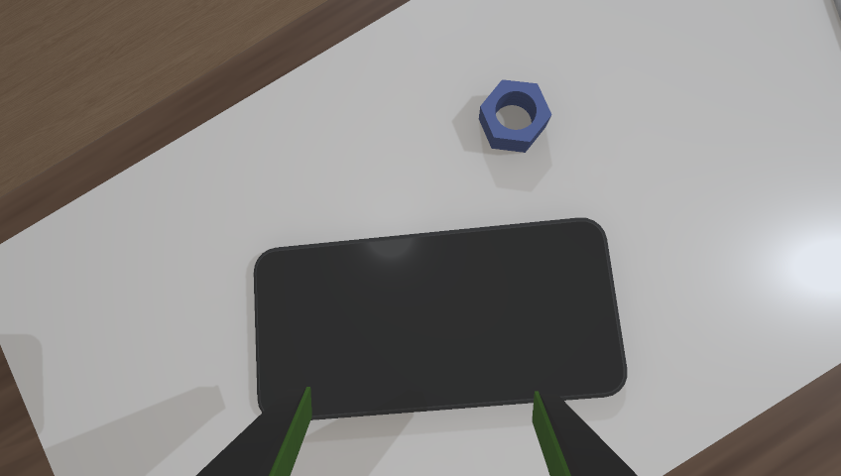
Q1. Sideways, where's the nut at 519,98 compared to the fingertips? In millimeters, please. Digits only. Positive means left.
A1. -41

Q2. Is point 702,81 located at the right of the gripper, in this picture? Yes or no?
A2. Yes

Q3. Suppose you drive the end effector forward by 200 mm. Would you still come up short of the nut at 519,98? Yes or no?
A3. No

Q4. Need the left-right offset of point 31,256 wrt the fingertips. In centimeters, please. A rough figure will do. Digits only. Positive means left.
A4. 18

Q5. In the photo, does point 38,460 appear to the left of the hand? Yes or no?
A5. Yes

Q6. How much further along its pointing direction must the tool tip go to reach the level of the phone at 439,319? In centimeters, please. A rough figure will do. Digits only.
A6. 5

